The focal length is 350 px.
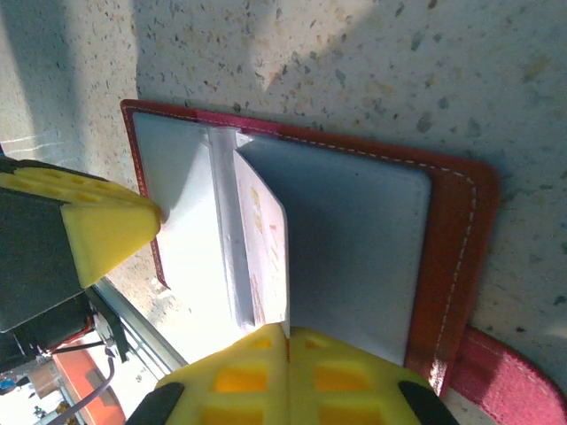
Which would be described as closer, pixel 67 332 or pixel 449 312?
pixel 449 312

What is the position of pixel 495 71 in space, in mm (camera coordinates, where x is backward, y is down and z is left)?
(-62, -26, -38)

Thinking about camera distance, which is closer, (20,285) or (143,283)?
(20,285)

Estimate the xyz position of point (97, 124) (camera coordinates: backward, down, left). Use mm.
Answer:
(-208, -55, 113)

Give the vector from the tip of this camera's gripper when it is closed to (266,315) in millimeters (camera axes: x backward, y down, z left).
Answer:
(-19, -2, 7)

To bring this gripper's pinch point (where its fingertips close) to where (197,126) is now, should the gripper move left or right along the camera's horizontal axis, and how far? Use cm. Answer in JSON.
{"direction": "left", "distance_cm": 3.2}

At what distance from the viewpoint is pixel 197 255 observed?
0.158 metres

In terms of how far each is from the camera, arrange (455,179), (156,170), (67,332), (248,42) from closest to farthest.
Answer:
1. (455,179)
2. (248,42)
3. (156,170)
4. (67,332)

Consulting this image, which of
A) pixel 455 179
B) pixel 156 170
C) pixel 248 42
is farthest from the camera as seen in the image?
pixel 156 170

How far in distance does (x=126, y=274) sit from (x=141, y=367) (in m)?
0.151

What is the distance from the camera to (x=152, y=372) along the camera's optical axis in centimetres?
34.2

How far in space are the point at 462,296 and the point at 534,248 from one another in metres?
0.018

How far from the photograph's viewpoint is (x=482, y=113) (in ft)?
0.215

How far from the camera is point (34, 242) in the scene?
0.127 m

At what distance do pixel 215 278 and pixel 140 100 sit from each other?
0.086m

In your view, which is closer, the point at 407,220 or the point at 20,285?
the point at 407,220

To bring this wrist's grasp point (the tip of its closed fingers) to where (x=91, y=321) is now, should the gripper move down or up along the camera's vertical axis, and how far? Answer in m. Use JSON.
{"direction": "down", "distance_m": 0.094}

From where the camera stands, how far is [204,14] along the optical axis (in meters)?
0.109

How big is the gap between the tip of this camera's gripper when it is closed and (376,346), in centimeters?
2.6

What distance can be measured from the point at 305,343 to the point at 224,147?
69 millimetres

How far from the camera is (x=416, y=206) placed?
0.247 ft

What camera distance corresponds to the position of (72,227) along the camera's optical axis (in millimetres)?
129

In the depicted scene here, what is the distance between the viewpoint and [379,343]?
0.098 meters

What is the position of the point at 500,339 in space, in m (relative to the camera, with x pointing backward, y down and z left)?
(-0.079, 0.028, -0.050)

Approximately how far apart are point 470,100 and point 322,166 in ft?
0.116

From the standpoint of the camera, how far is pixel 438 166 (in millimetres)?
72
